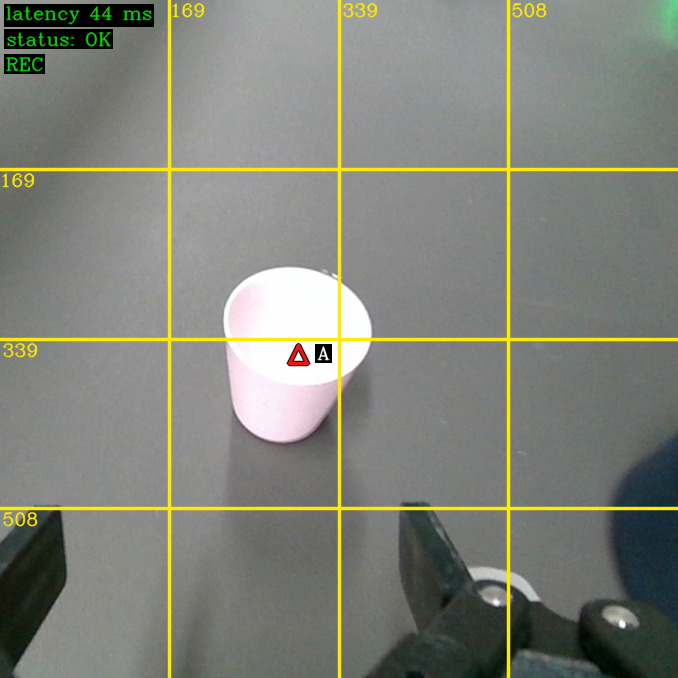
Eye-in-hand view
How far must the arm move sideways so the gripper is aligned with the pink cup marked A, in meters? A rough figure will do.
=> Right: 0.03 m
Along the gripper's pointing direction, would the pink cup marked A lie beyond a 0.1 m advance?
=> Yes
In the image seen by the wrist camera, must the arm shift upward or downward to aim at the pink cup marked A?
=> Up
